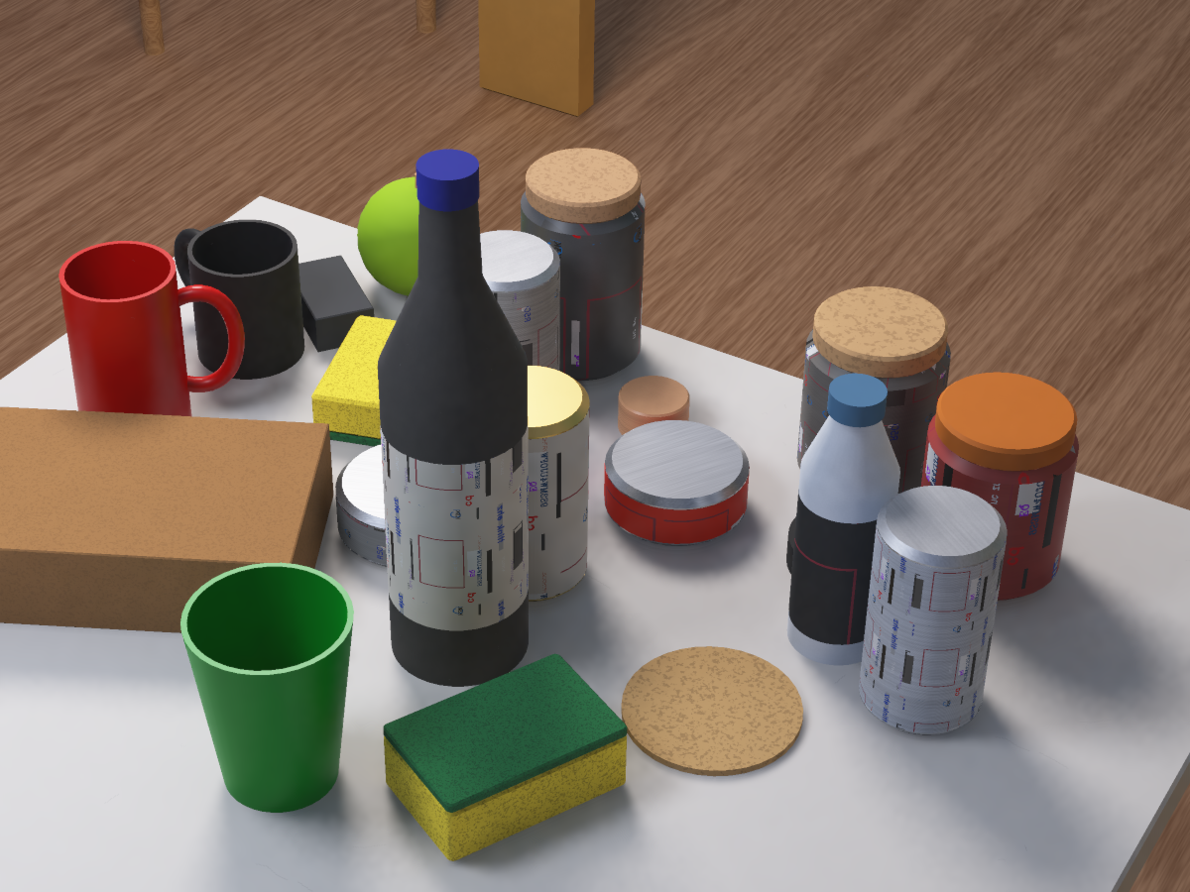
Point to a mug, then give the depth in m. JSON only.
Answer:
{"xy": [137, 331], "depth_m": 1.389}

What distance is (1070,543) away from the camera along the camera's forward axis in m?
1.38

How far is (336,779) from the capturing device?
4.000 feet

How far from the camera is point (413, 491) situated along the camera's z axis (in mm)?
1205

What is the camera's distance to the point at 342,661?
1.16 m

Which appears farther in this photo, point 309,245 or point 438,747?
point 309,245

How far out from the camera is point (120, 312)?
54.24 inches

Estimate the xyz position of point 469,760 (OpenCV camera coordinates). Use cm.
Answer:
(-6.2, 15.6, 117.4)

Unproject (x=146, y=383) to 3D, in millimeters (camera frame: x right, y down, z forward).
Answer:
(-268, -38, 1411)

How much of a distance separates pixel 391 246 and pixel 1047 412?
46.3 cm

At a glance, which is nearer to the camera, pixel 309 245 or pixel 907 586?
pixel 907 586

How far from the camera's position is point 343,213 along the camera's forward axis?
292.9cm

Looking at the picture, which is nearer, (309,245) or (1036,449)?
(1036,449)

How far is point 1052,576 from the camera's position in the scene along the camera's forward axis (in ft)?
4.42

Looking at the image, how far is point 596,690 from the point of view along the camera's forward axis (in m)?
1.28

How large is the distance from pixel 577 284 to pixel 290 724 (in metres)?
0.41

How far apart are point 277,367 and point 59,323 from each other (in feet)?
4.22

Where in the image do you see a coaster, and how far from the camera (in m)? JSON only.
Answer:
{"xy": [712, 711], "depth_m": 1.259}

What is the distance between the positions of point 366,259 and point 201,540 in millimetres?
329
